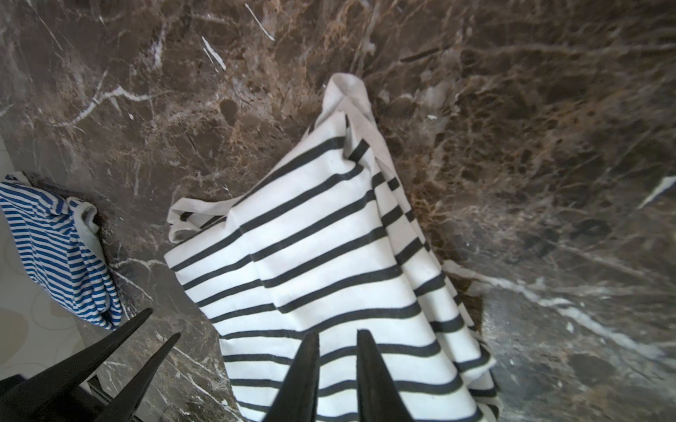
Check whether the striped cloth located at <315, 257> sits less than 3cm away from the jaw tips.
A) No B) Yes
A
